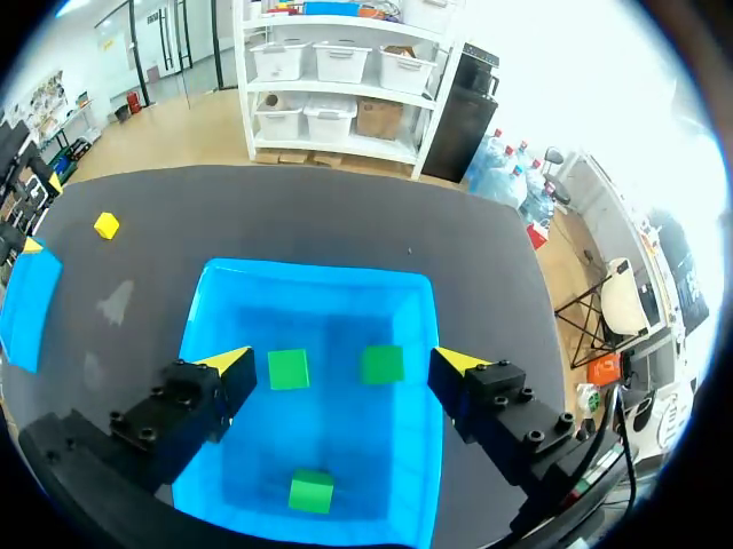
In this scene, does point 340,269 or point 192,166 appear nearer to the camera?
point 340,269

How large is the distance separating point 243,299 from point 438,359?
164mm

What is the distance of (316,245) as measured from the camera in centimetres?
26.5

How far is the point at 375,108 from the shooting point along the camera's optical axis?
120.0 cm

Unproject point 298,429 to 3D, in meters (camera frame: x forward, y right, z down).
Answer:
(0.165, -0.045, 0.136)

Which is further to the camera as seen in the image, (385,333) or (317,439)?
(385,333)

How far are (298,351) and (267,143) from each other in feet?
4.85

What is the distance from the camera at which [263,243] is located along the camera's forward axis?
259 mm

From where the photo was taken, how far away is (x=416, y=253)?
0.27 meters

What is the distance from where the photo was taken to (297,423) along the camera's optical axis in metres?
0.17

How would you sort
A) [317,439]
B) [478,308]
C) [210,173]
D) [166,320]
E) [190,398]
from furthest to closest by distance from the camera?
[210,173] > [478,308] > [166,320] > [317,439] > [190,398]

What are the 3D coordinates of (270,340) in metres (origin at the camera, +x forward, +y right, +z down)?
(0.200, -0.072, 0.065)

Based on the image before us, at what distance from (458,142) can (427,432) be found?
153.4 cm

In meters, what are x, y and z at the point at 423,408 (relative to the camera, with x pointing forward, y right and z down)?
(0.138, 0.048, 0.096)

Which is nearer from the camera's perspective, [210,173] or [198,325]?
[198,325]

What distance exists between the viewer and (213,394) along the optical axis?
0.07 meters

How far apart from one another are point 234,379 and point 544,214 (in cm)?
142.5

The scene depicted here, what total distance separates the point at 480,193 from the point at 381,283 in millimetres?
1386

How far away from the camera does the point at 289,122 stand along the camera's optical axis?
3.888 ft

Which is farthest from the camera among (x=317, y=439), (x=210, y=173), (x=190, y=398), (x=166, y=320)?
(x=210, y=173)

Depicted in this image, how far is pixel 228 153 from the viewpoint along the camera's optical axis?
4.751 feet

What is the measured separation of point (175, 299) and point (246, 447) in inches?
6.65

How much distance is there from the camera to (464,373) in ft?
0.27
